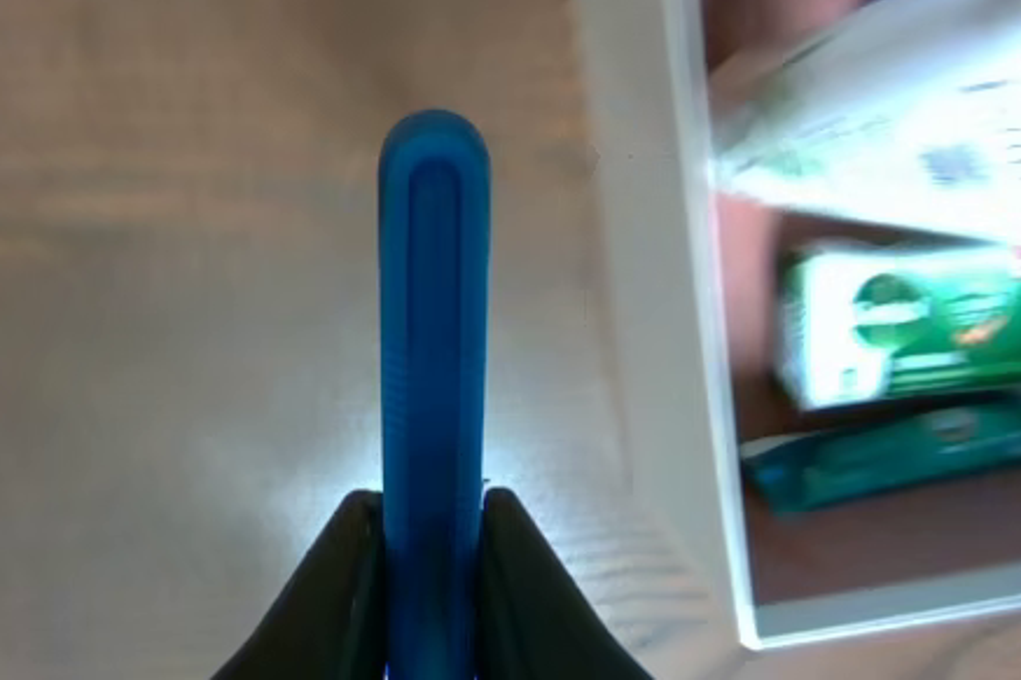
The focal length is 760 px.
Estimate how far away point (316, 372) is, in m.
0.28
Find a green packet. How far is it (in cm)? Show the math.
Position in the image: (914, 321)
Endpoints: (915, 248), (915, 393)
Apparent size = 393 - 248 = 145 px
Actual size ~ 5.0 cm
Distance = focal length * actual size / apparent size = 760 * 5.0 / 145 = 26.2 cm
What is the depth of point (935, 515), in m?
0.24
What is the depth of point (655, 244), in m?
0.22
